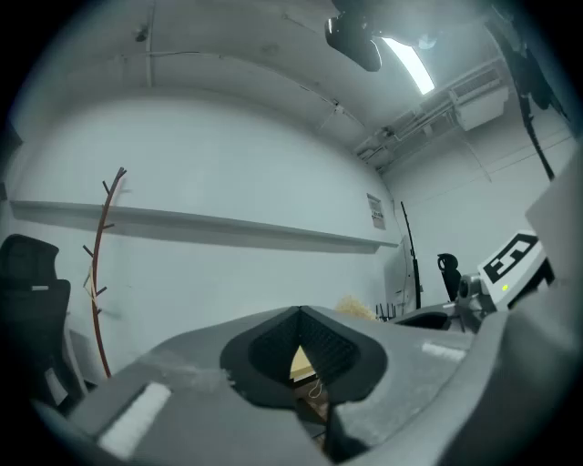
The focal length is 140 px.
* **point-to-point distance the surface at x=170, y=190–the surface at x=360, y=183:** 1889 millimetres
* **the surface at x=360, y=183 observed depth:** 1588 millimetres
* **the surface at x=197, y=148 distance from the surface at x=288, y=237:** 981 millimetres
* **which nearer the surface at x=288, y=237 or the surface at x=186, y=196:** The surface at x=186, y=196
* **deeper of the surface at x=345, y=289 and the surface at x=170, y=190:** The surface at x=345, y=289
